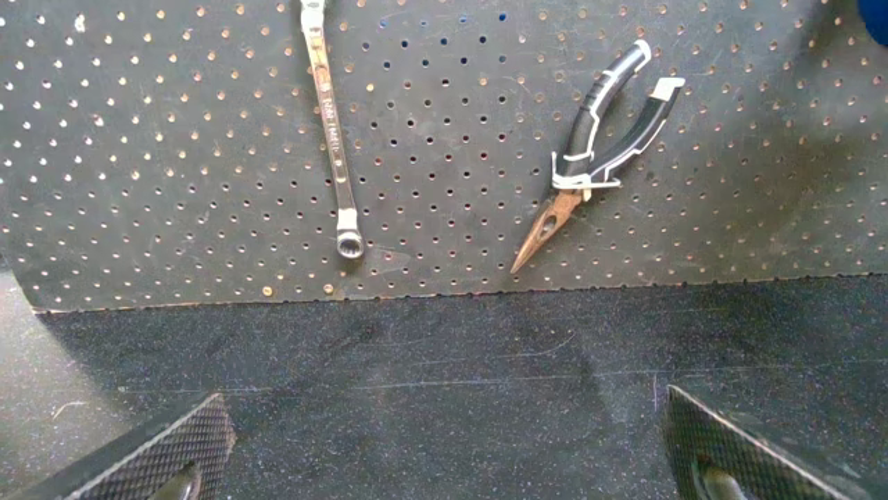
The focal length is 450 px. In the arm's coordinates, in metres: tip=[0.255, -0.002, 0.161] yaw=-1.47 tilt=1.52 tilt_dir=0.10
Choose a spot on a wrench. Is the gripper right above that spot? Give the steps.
Wrench: pixel (329, 125)
Spot straight below the gripper: below the picture
Error right in the picture ~ -0.086 m
Error up in the picture ~ 0.235 m
Picture right, in the arm's axes = (cos(yaw), sin(yaw)) = (cos(-1.47), sin(-1.47)) = (0.101, -0.995)
Picture up, in the arm's axes = (-sin(yaw), cos(yaw)) = (0.995, 0.101)
Move = error right * picture right + error up * picture up = -0.086 * (0.101, -0.995) + 0.235 * (0.995, 0.101) = (0.225, 0.109) m
Goal = tip + move = (0.255, -0.002) + (0.225, 0.109) = (0.480, 0.107) m
Length of the move = sqrt(0.225**2 + 0.109**2) = 0.250 m
Lined up (within 0.02 m)? 0.250 >= 0.02, so no
